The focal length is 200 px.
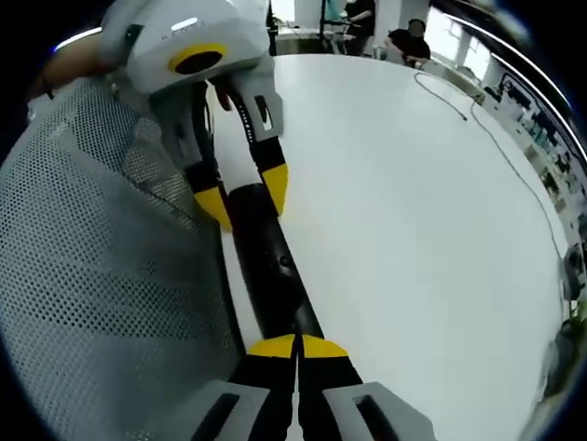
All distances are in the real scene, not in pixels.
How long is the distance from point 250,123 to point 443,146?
0.324 m

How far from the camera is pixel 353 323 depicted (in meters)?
0.134

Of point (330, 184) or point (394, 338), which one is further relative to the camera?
point (330, 184)

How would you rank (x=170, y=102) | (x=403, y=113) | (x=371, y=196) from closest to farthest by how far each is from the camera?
(x=170, y=102) → (x=371, y=196) → (x=403, y=113)

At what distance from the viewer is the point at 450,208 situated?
18.8cm

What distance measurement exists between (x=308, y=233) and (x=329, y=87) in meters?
0.345

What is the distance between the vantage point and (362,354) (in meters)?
0.121

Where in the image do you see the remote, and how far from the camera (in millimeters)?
(276,268), 150 millimeters

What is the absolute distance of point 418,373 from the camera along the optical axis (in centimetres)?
10.5

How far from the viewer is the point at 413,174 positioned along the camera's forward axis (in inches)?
8.38

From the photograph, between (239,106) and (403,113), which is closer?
(239,106)

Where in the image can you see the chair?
(89, 278)

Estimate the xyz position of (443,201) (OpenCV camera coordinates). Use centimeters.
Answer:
(18.5, -2.8, 19.3)

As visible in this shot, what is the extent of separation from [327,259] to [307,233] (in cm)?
2.9

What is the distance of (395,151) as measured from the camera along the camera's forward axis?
0.769ft

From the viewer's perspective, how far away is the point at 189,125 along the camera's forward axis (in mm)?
116

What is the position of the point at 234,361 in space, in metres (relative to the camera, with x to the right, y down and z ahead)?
(-0.049, 0.112, 0.124)

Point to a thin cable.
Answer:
(499, 147)

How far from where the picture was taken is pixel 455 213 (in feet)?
0.605

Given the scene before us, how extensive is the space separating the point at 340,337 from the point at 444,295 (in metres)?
0.113
